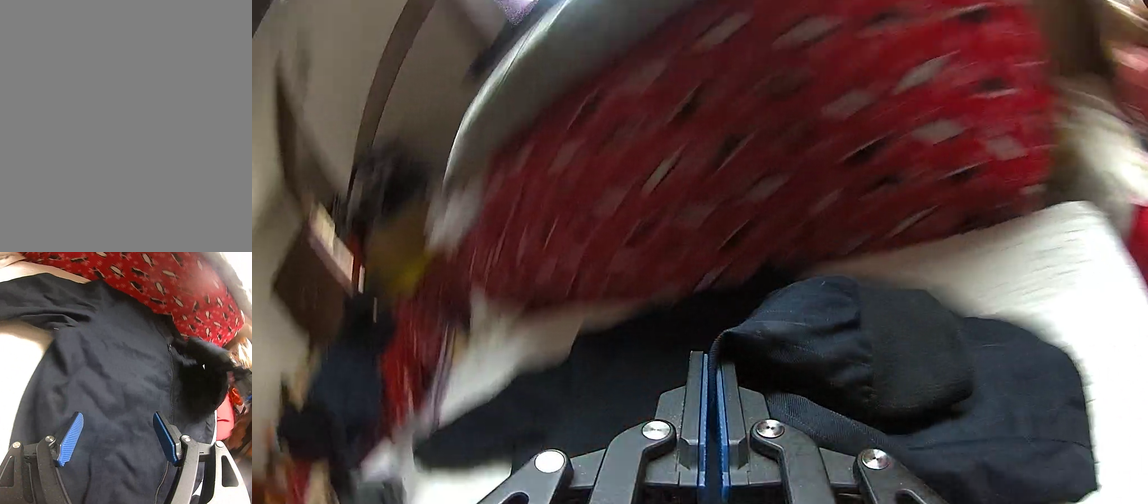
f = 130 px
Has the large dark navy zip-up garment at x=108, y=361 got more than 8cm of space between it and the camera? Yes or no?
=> yes
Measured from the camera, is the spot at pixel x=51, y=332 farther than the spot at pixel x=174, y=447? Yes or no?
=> yes
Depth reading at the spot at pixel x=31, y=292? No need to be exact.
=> about 12cm
